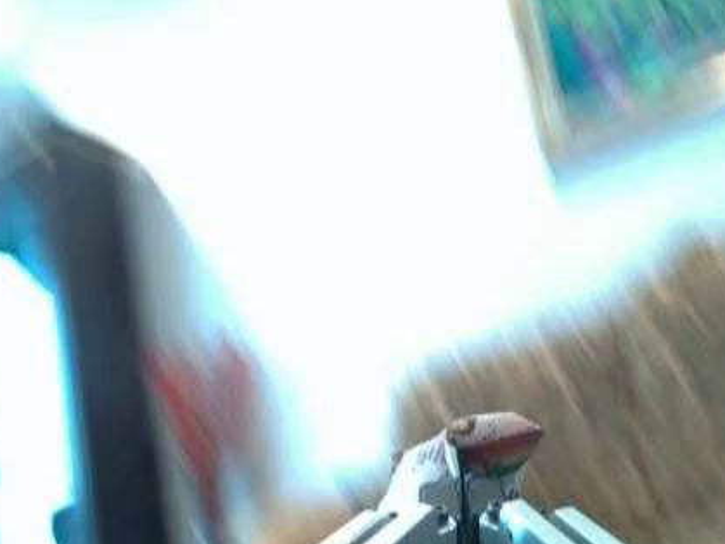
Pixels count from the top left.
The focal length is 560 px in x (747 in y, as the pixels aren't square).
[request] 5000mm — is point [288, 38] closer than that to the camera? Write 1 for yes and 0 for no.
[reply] 1
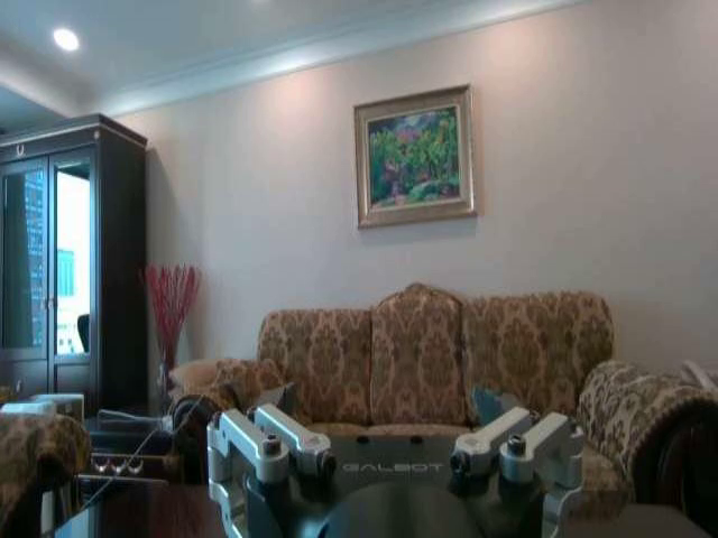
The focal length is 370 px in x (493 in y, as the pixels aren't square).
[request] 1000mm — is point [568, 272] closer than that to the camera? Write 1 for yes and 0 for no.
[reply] 0
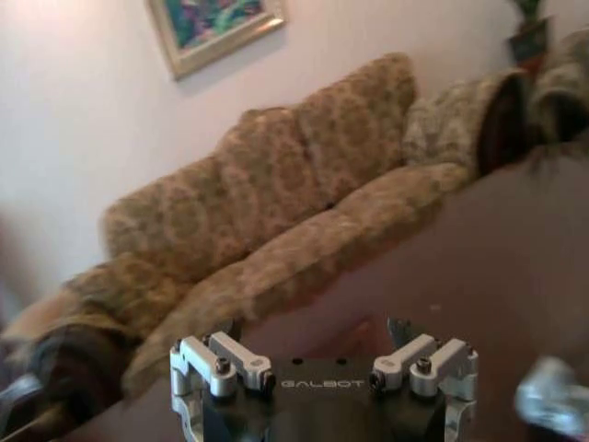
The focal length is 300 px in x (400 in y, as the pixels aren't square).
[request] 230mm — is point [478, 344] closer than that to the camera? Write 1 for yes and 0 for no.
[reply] 0
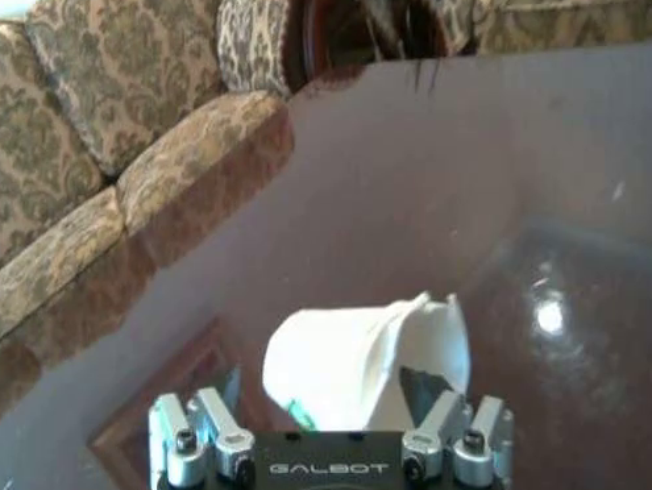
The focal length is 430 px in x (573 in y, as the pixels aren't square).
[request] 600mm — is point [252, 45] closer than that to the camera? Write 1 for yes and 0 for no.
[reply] 0
